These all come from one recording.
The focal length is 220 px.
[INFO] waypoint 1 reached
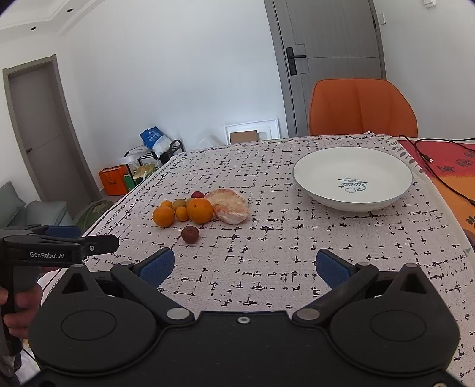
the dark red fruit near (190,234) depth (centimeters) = 31
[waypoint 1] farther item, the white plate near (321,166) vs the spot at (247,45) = spot at (247,45)
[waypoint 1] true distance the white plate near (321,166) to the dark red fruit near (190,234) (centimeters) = 26
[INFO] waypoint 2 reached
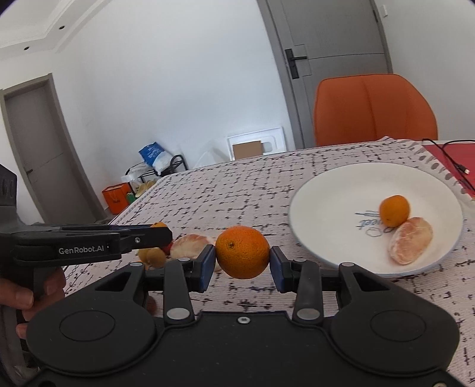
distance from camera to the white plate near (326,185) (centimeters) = 29
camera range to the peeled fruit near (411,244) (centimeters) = 16
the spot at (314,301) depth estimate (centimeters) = 6
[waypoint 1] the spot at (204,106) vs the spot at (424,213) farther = spot at (204,106)
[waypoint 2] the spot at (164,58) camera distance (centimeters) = 154
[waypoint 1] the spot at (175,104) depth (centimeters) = 187
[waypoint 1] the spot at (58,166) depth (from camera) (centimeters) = 191
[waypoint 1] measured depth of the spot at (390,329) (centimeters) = 4
